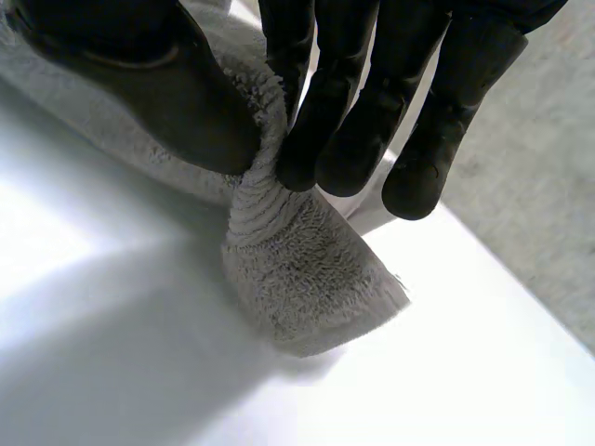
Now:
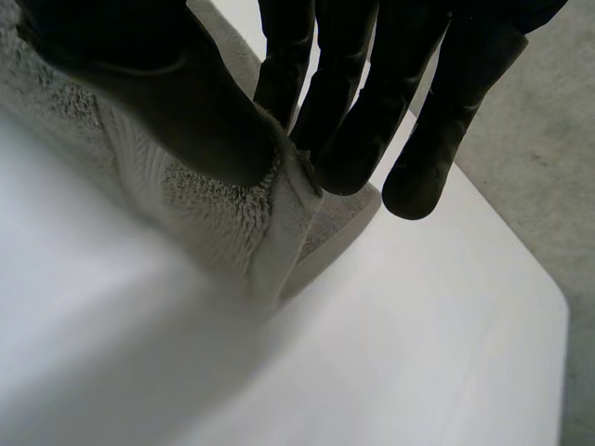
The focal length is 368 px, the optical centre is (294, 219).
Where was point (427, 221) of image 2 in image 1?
[511, 359]
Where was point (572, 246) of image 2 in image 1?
out of view
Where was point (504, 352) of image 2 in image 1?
out of view
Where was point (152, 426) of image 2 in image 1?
out of view
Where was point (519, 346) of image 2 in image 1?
out of view
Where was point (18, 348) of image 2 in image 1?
out of view
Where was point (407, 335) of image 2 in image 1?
out of view
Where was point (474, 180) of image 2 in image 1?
[519, 276]
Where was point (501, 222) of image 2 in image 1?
[561, 328]
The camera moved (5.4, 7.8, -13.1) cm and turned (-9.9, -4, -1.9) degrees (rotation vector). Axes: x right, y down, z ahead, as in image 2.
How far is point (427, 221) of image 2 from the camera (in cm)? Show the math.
Match in image 1: (511, 359)
Lens distortion: small
Corrected for the turn = (511, 359) rotated by (9.9, 4, 1.9) degrees = (531, 302)
Disparity in x = 531 − 427 = 104 px
Pixels from centre = 531 − 294 = 237 px
Depth = (focal length × move right − pixels from centre × move ahead) / disparity = (368 × 5.4 − 237 × (-13.1)) / 104 = (1987.2 − (-3104.7)) / 104 = 5091.9 / 104 = 49.0 cm
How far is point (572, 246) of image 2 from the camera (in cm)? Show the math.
Match in image 1: out of view, so can't triangulate
Depth by eye ≈ 62.5 cm
